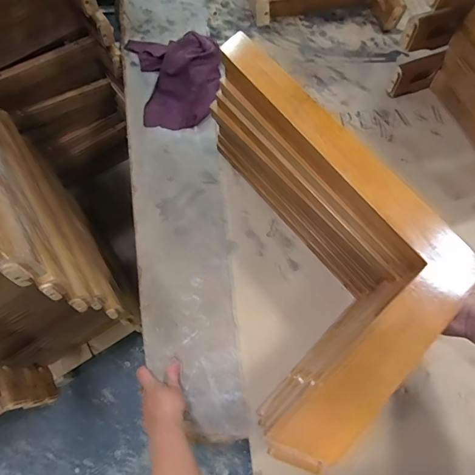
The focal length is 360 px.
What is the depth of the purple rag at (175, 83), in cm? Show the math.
Opposite edges: (190, 30), (190, 128)
Physical size: about 20.8 cm
Size in pixels = 128 - 30 = 98 px
Distance = focal length * physical size / size in pixels = 360 * 20.8 / 98 = 76.4 cm
